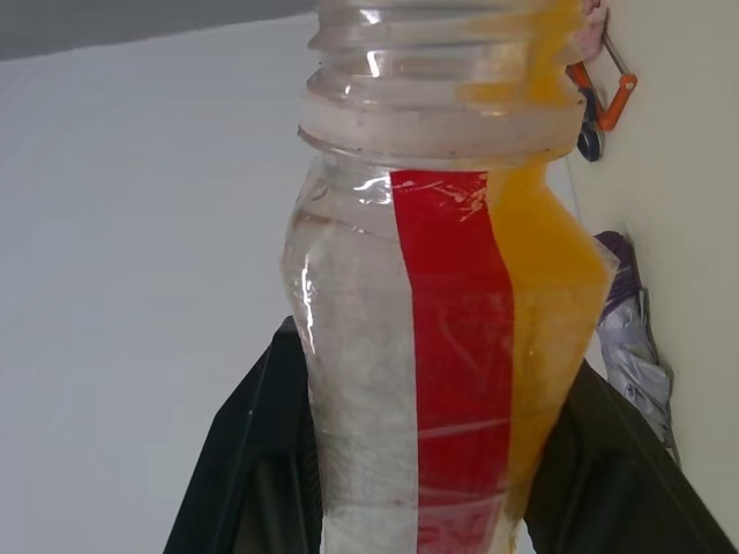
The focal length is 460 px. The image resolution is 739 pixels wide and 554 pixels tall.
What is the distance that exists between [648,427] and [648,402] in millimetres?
422

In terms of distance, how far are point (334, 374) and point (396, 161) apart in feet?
0.100

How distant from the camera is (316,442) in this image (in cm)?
6.9

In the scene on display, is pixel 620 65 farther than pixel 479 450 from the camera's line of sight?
Yes

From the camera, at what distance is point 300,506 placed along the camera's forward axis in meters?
0.065

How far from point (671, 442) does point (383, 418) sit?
46.2 centimetres

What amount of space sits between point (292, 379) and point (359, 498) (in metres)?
0.021

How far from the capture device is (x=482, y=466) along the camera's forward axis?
0.064 m

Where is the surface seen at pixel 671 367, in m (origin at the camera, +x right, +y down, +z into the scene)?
(0.274, 0.081, 0.410)

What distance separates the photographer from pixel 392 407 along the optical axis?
0.206 ft

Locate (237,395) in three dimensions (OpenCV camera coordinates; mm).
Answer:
(-20, 18, 69)

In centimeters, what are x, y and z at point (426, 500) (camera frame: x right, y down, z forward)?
(0.8, 3.3, 6.7)

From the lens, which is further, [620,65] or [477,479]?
[620,65]

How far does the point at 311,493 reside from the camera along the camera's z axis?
68 mm

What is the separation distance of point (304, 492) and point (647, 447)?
4.7cm

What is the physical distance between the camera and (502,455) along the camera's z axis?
64mm

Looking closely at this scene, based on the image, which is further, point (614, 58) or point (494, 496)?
point (614, 58)

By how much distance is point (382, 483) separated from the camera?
6.7cm

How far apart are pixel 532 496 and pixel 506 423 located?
0.019m

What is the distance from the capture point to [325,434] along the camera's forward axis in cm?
6.8

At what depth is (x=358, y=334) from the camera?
0.061m
